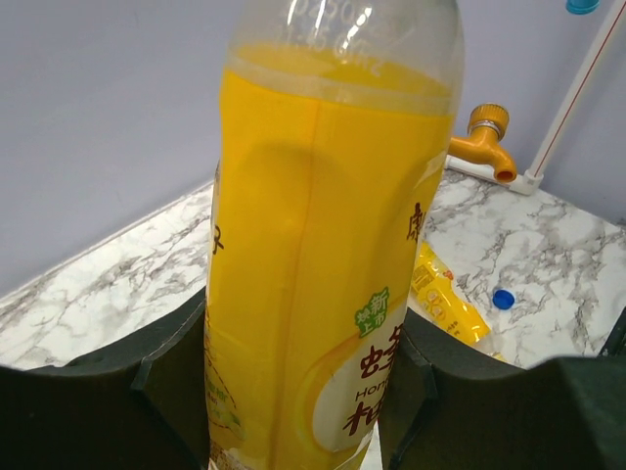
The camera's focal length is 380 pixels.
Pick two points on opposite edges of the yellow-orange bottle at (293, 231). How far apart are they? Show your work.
Real size ≈ 4.1 cm
Endpoints: (214, 226), (418, 240)
Apparent size = √((418 - 214)² + (240 - 226)²) = 204 px
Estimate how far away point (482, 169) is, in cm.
78.2
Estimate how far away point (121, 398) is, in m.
0.060
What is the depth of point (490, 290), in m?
0.618
